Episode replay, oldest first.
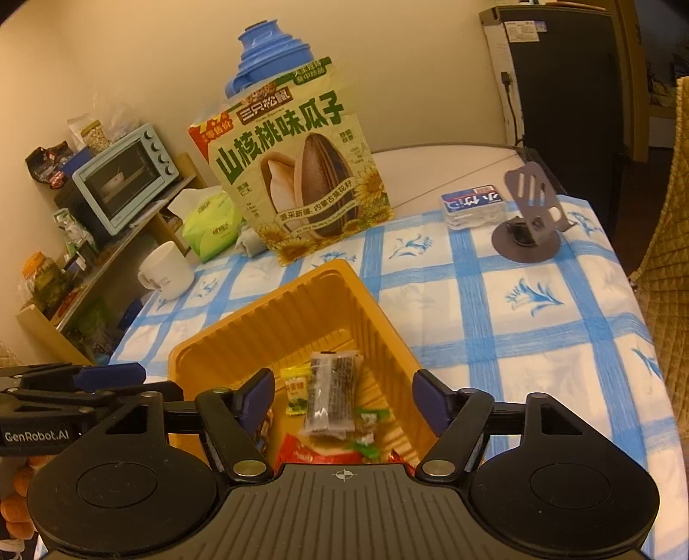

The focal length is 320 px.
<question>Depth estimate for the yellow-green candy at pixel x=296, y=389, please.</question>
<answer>28.7 cm</answer>
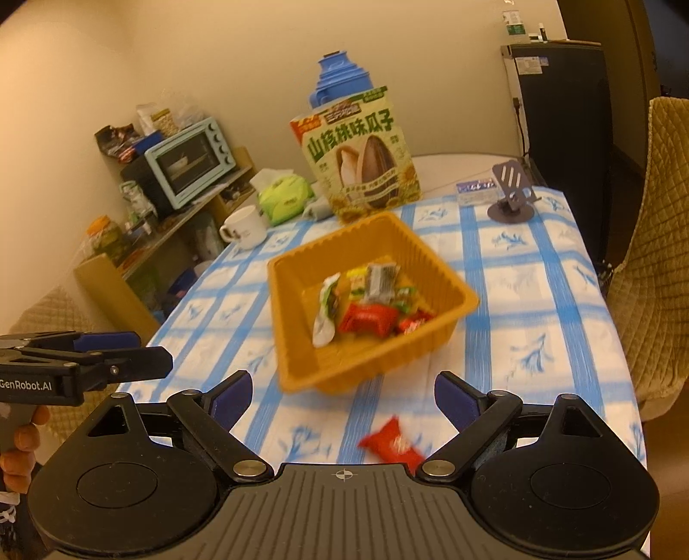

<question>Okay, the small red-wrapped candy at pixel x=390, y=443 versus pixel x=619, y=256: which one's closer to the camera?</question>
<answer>the small red-wrapped candy at pixel x=390, y=443</answer>
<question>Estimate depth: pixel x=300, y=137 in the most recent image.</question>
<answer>54.0 cm</answer>
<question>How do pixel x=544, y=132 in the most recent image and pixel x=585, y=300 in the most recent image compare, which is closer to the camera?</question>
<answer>pixel x=585, y=300 in the most recent image</answer>
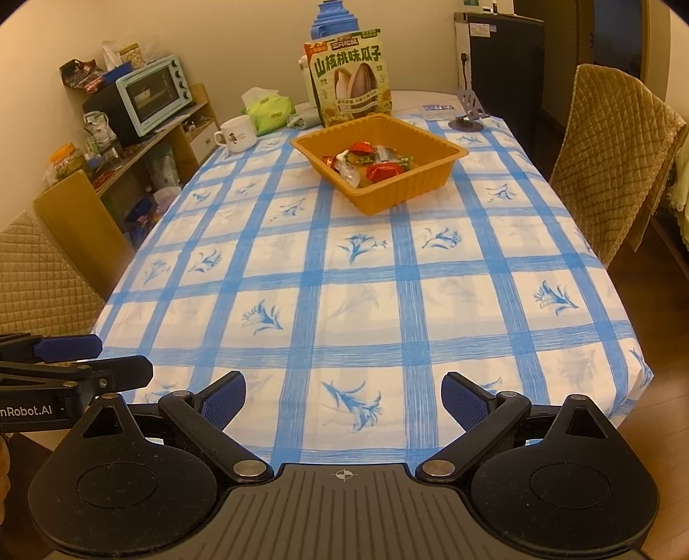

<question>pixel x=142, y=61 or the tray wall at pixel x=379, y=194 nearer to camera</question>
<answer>the tray wall at pixel x=379, y=194</answer>
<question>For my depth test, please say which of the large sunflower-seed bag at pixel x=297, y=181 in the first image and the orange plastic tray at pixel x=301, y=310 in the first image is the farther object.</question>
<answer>the large sunflower-seed bag</answer>
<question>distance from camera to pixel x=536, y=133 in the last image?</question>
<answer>98.6 cm</answer>
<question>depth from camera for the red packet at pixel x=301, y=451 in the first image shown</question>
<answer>22.8 cm</answer>
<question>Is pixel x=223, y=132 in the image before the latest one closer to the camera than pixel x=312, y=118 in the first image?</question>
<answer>no</answer>
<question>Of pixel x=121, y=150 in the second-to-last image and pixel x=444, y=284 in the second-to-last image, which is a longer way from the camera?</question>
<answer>pixel x=121, y=150 in the second-to-last image</answer>
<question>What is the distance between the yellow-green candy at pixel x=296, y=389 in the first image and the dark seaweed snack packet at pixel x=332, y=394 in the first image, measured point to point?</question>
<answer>4.0 cm</answer>
